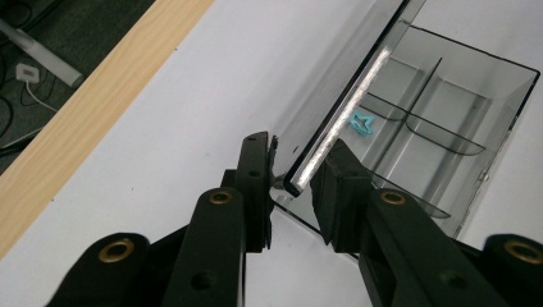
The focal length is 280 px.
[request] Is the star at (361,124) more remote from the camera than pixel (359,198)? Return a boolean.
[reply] true
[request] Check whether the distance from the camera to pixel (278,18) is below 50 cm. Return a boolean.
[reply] true
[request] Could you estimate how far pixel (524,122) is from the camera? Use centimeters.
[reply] 23.1 cm
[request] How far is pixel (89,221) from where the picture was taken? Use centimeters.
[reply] 26.0 cm
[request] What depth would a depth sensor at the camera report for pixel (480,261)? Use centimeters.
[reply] 6.4 cm
